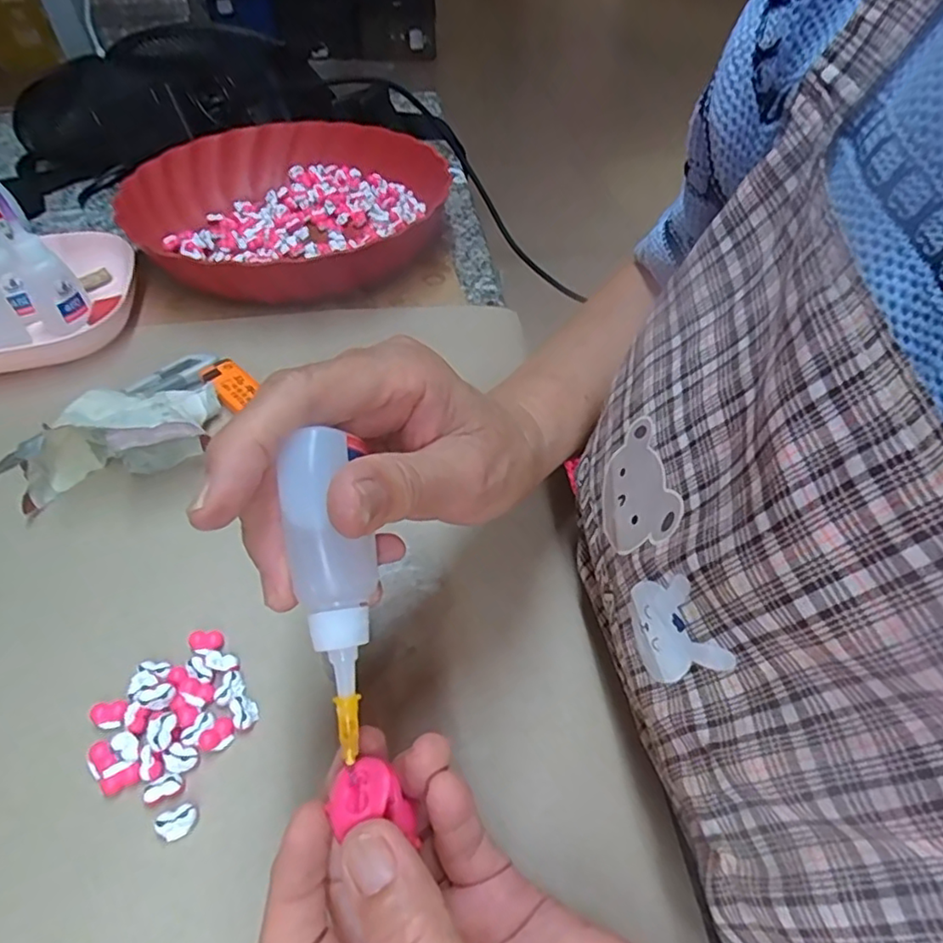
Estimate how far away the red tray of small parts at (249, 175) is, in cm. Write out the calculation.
Edge pixels: (114, 196), (448, 194)
True size ≈ 26.0 cm
Size in pixels = sqrt((448 - 114)^2 + (196 - 194)^2) = 334 px
Focal length ≈ 610 px
Depth = focal length * true size / size in pixels = 610 * 26.0 / 334 = 47.5 cm
